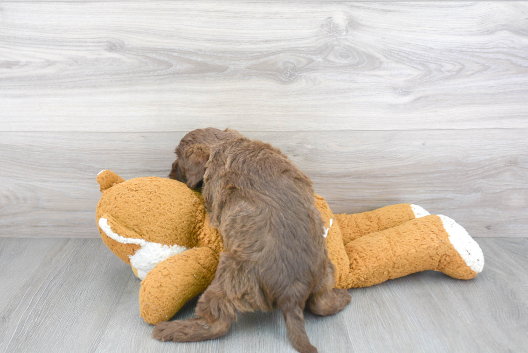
Okay, and how long is the stuffed teddy bear at (195,246)? No need to be exact.
=> 80 cm
Looking at the stuffed teddy bear at (195,246), how wide is it? No need to be exact.
=> 31 cm
Work out how far the stuffed teddy bear at (195,246) is from the camera's viewpoint. No need to be exact.
=> 110 cm
